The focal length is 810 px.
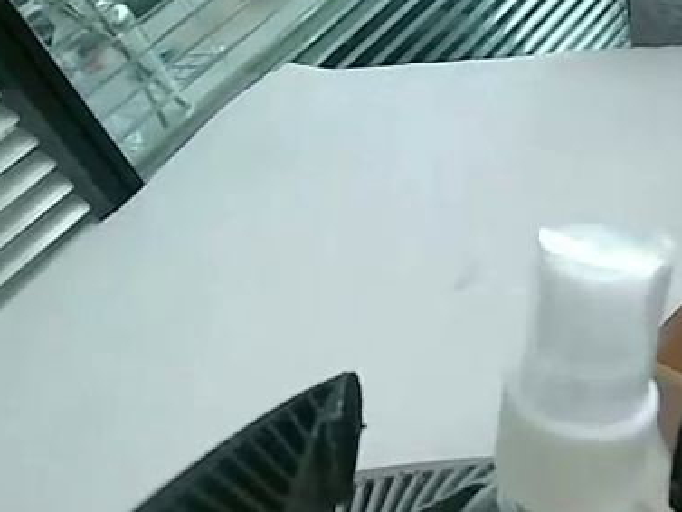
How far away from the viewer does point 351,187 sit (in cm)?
61.0

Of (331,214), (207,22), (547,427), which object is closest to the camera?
(547,427)

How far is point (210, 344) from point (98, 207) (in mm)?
295

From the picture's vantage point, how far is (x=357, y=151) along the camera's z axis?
0.648m

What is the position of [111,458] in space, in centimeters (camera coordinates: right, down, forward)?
(-13.0, 11.5, 47.5)

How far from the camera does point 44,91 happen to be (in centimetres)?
72.7

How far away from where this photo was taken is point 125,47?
811mm

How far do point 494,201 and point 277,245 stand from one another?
0.533 ft

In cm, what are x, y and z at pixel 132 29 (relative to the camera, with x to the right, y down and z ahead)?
(-20.0, -21.9, 81.4)

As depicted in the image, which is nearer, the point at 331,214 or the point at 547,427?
the point at 547,427

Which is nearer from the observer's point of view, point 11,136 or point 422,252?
point 422,252

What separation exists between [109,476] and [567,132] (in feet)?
1.161

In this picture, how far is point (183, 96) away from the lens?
2.797 ft

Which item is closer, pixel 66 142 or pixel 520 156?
pixel 520 156

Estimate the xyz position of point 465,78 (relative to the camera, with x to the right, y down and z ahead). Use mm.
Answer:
(101, -144, 657)

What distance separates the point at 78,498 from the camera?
45.9 cm

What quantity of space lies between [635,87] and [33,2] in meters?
0.519

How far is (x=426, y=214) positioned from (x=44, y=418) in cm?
27.7

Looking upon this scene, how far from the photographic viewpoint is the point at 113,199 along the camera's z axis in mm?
761

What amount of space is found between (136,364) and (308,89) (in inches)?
12.99

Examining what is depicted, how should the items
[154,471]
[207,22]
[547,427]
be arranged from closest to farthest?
[547,427] → [154,471] → [207,22]

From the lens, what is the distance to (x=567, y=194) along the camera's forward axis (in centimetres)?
49.0

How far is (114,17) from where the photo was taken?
0.801 meters
